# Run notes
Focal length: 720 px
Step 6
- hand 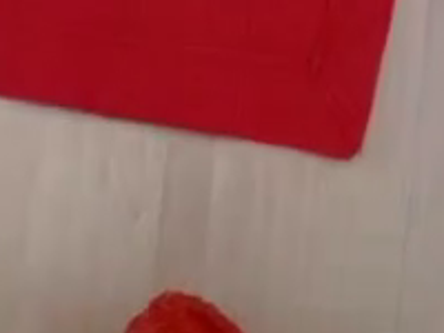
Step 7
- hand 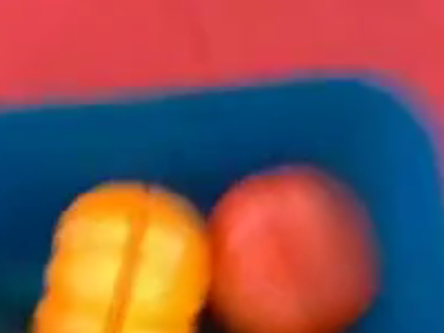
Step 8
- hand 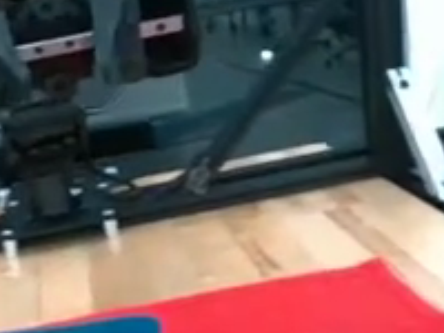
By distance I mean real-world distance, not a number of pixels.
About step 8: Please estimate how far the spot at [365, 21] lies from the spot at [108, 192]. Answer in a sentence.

My estimate is 12.6 inches.

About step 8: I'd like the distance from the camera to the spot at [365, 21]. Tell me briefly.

Approximately 30.4 inches.

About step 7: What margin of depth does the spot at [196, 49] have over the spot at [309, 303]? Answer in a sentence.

I'd say 3.1 inches.

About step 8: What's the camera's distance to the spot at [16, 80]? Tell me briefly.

Approximately 16.9 inches.

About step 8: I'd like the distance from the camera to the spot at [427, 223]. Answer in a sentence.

Its depth is about 26.2 inches.

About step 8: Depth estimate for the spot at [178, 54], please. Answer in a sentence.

It's about 19.6 inches away.

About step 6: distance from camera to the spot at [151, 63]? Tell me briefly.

4.9 inches.

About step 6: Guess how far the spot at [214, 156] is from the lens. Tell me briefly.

4.9 inches from the camera.

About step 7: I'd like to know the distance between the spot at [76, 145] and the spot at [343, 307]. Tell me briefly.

approx 3.0 inches

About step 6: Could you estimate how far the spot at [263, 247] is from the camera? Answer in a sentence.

I'd estimate 4.8 inches.

